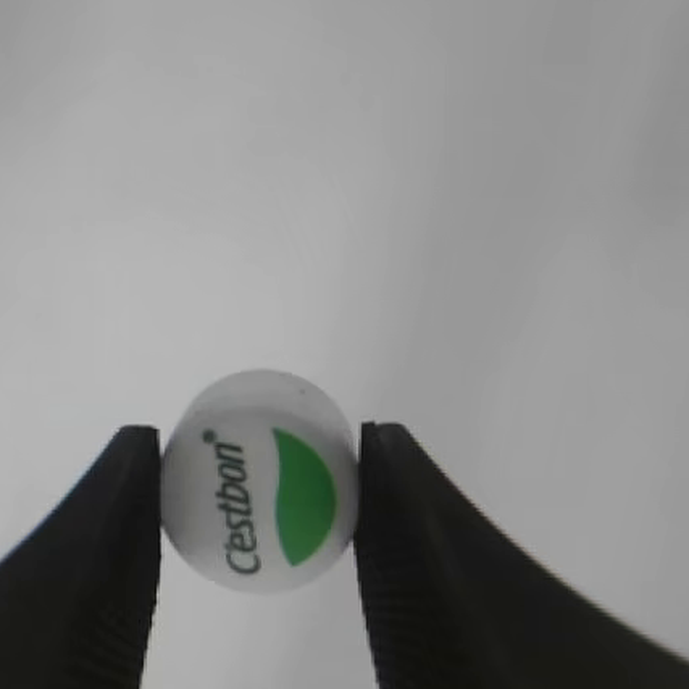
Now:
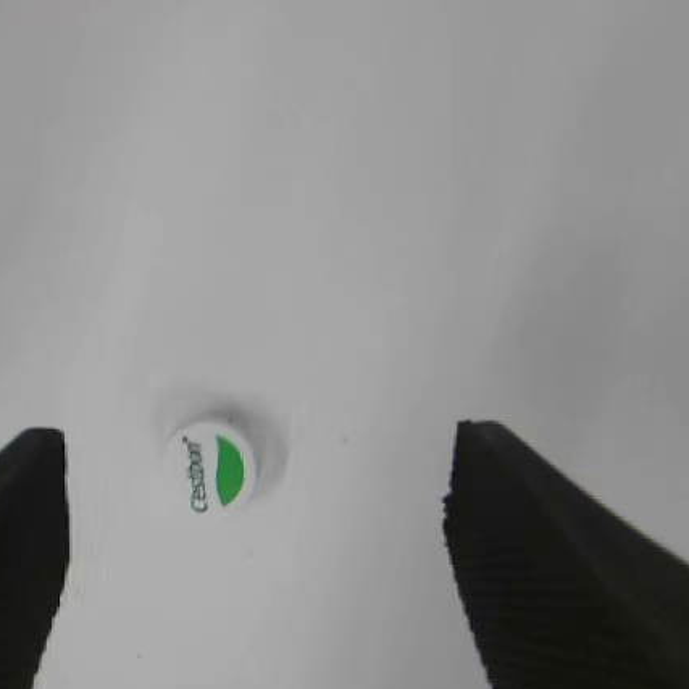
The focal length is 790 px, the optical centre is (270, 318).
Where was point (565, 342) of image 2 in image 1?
[627, 25]
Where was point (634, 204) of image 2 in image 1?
out of view
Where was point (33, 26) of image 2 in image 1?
out of view
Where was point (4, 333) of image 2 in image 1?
[52, 21]
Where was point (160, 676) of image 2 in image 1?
[221, 350]
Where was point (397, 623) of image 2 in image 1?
[436, 304]
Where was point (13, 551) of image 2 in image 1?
on the gripper
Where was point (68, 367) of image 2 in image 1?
[119, 58]
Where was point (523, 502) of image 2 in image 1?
on the gripper
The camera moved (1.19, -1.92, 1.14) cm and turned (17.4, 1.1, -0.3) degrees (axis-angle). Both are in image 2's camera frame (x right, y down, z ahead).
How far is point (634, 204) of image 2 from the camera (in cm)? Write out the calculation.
Same point in image 1: out of view, so can't triangulate
Depth by eye: about 24.7 cm
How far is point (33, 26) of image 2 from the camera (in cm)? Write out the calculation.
Same point in image 1: out of view, so can't triangulate
Depth by eye: about 24.5 cm
